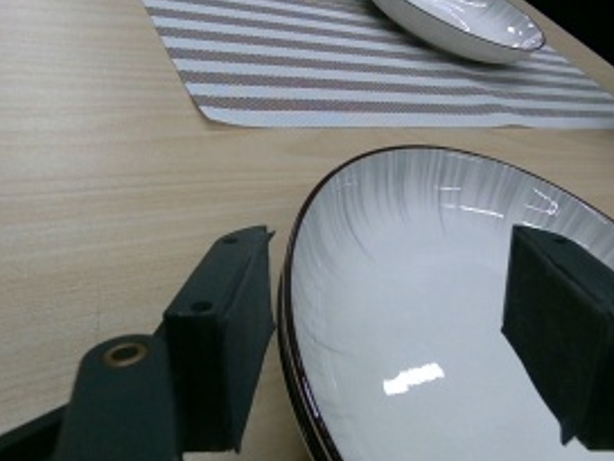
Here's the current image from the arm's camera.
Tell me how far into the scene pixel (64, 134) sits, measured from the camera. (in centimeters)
20.2 cm
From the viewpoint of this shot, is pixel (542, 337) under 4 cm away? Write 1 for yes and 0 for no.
0
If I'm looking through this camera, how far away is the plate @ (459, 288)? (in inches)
8.0 in
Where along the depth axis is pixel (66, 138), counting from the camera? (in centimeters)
20.0 cm
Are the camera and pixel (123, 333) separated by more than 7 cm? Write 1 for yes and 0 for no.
1
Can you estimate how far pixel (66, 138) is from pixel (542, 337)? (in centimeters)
18.6 cm
